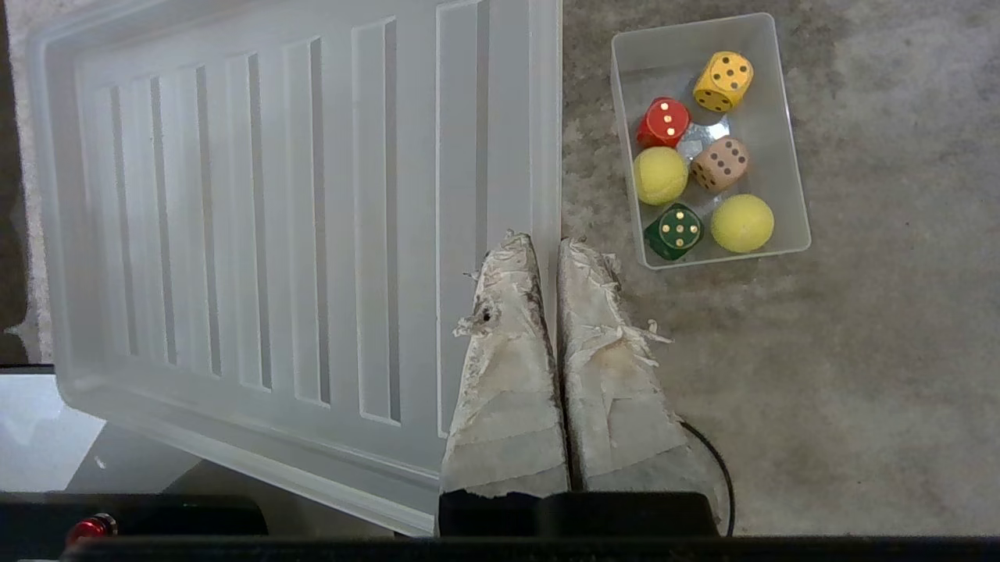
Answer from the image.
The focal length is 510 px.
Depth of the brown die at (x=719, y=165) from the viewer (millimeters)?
about 569 mm

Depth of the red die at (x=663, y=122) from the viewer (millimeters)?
about 572 mm

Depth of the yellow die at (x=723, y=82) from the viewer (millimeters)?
about 570 mm

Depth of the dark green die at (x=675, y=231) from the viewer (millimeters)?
about 566 mm

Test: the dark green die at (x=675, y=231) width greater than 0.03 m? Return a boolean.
true

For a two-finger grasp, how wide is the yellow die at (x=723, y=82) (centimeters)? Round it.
about 5 cm

